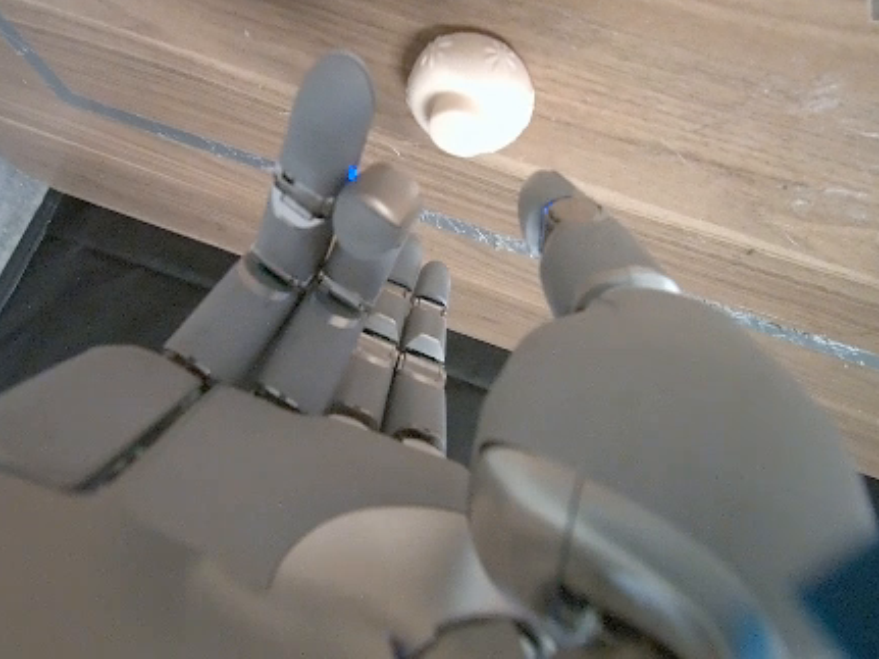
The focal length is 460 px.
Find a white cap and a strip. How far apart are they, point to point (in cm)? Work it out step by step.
White cap: pixel (470, 80), depth ≈ 16.6 cm
Strip: pixel (773, 331), depth ≈ 29.3 cm
Offset across the image ≈ 23.6 cm
Depth offset = 29.3 − 16.6 = 12.7 cm
Straight-line distance = √(offset across the image² + depth offset²) = √(23.6² + 12.7²) = 26.8 cm
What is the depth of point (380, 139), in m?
0.245
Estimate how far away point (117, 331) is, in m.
0.536
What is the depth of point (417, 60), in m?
0.187
